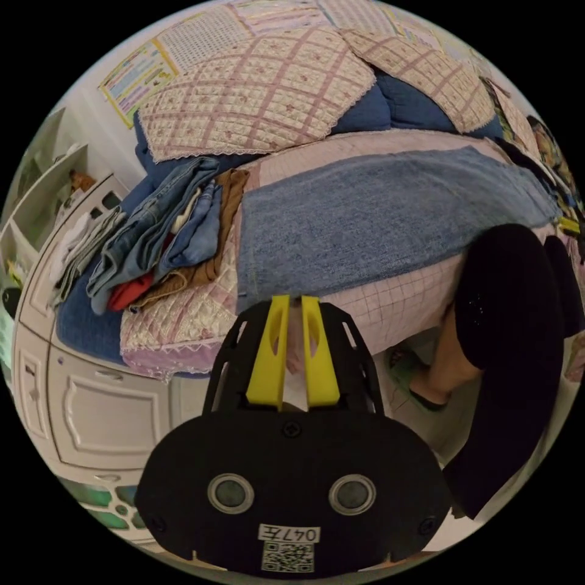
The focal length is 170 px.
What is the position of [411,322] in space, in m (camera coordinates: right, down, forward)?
(0.240, 0.050, 0.305)

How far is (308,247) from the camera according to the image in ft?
0.984

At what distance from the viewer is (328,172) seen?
40.4 cm

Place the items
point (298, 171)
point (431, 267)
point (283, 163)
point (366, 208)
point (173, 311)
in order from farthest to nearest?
point (283, 163)
point (298, 171)
point (173, 311)
point (366, 208)
point (431, 267)

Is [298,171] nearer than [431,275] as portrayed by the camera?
No

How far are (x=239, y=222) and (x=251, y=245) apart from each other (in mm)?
145

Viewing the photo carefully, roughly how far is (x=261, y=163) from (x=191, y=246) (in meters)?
0.548

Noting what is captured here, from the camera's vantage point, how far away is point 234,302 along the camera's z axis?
1.079 feet

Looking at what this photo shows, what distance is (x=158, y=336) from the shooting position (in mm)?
369

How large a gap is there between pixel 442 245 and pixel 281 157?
66.5cm

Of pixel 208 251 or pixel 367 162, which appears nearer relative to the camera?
pixel 208 251

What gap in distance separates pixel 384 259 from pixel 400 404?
88.2 cm

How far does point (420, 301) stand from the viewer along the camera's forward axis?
264 millimetres

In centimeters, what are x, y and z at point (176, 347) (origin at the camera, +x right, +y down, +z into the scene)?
(-29.4, 12.2, 35.6)

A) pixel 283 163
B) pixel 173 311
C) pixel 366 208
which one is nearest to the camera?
pixel 366 208

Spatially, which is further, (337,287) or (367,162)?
(367,162)

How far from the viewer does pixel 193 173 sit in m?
0.399

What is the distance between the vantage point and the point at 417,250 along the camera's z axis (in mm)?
251

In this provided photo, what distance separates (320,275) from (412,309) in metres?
0.185

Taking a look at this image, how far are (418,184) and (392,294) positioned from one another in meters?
0.310

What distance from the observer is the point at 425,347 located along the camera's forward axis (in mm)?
779

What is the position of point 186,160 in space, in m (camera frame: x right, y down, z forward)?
(-0.506, -0.637, 0.545)

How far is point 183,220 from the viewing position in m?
0.335
